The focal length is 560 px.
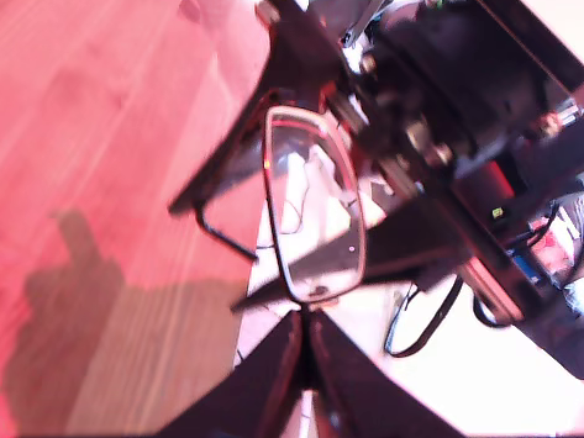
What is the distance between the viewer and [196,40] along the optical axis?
50.0cm

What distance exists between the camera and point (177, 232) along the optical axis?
0.368 meters

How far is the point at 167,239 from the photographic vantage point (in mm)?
360

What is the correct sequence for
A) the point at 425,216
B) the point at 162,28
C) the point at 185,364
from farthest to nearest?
the point at 162,28 > the point at 185,364 > the point at 425,216

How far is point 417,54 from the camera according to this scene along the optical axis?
0.683 ft

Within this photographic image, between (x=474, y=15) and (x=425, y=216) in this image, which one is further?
(x=474, y=15)

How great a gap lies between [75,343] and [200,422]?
0.732ft

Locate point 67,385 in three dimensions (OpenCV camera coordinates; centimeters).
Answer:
(-10.8, 8.0, 27.0)

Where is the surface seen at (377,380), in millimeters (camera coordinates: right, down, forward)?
(15, 28, 96)

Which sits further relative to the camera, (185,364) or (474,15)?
(185,364)

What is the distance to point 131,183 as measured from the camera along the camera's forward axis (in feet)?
1.183

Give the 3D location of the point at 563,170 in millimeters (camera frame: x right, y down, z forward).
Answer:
(210, -37, 435)

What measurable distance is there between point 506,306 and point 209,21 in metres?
0.427

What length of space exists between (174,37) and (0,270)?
275 mm

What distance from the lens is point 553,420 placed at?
0.600 meters

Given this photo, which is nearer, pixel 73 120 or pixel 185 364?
pixel 185 364

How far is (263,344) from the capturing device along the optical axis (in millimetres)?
112

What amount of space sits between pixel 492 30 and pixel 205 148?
26.1 cm

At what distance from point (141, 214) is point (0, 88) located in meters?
0.108

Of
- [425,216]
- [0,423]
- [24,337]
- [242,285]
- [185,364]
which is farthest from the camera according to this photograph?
[242,285]

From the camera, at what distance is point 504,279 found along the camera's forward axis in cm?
20.2

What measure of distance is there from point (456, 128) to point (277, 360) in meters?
0.130

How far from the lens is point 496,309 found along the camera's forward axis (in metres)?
0.205
